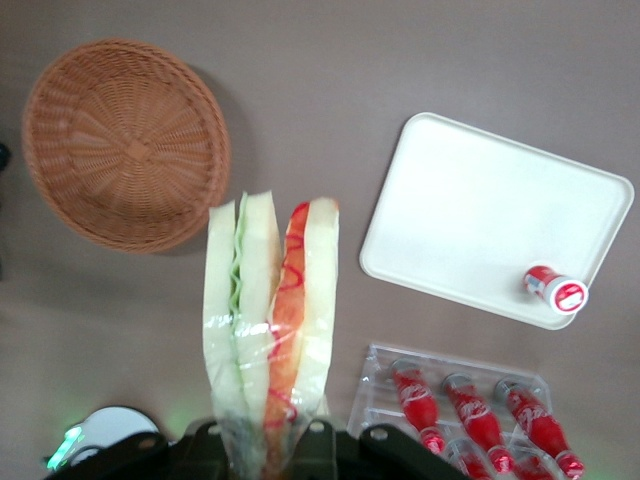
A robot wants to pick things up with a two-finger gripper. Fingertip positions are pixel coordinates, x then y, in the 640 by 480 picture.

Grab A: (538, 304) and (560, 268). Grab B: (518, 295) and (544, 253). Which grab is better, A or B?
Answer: A

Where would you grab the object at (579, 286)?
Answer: [[541, 309], [572, 270]]

